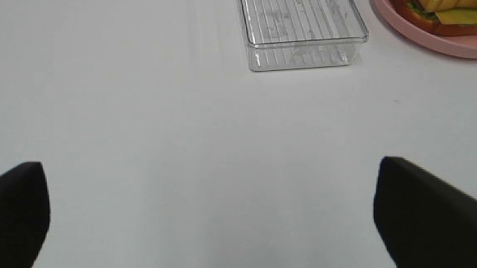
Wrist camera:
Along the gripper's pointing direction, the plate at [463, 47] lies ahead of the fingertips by 34 cm.
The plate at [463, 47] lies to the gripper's right.
